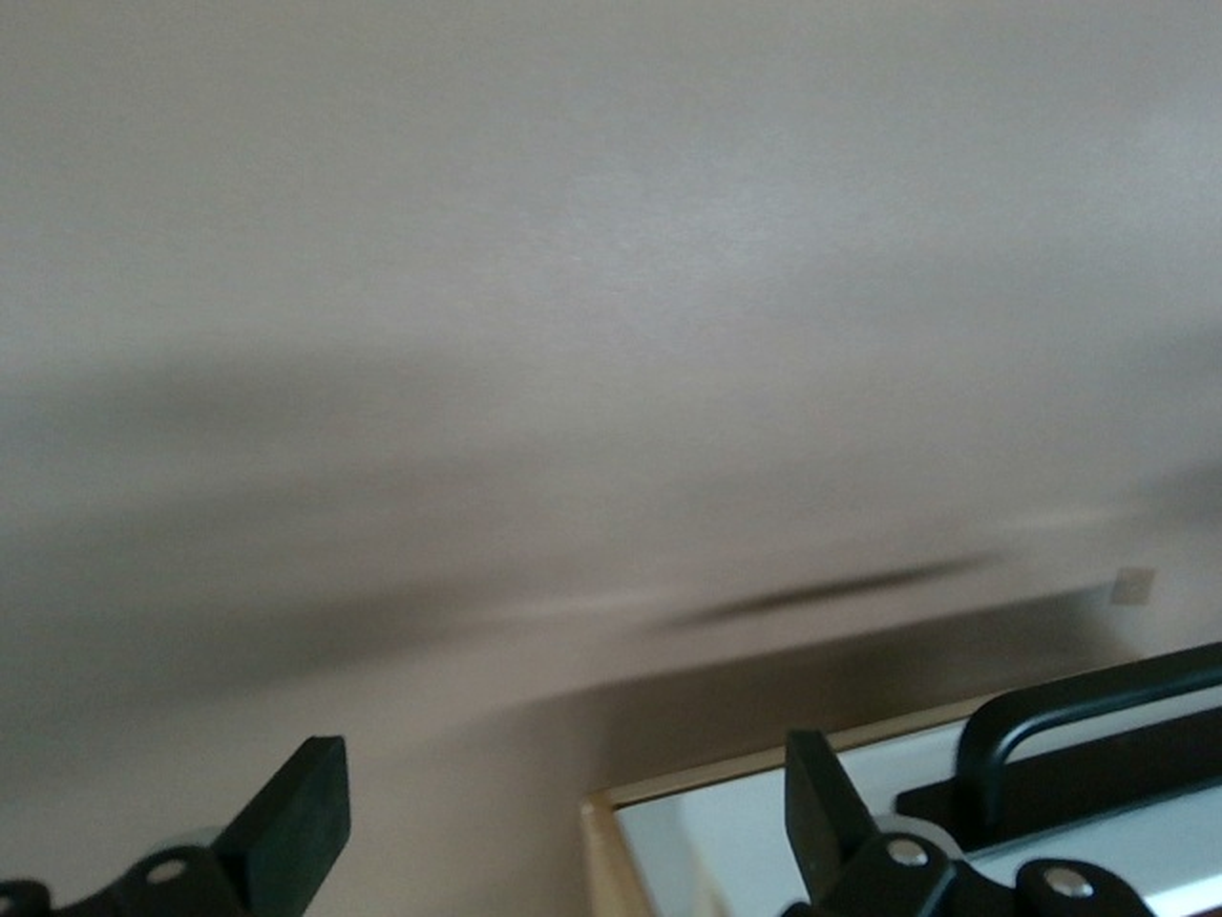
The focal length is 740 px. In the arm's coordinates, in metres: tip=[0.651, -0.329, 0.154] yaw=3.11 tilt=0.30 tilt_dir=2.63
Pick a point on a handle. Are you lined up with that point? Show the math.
Handle: at (1012, 717)
Going straight down, the gripper lands at: (491, 532)
Offset right in the picture ≈ 0.163 m
Offset up in the picture ≈ -0.046 m
Picture right, in the arm's axes = (cos(yaw), sin(yaw)) = (cos(3.11), sin(3.11)) = (-1.000, 0.032)
Picture up, in the arm's axes = (-sin(yaw), cos(yaw)) = (-0.032, -1.000)
Move = offset right × picture right + offset up × picture up = 0.163 × (-1.000, 0.032) + (-0.046) × (-0.032, -1.000) = (-0.162, 0.051) m
Target = tip + move = (0.651, -0.329) + (-0.162, 0.051) = (0.489, -0.278) m
Distance to move = √((-0.162)² + 0.051²) = 0.170 m
Lined up (within 0.02 m)? 0.170 ≥ 0.02, so no
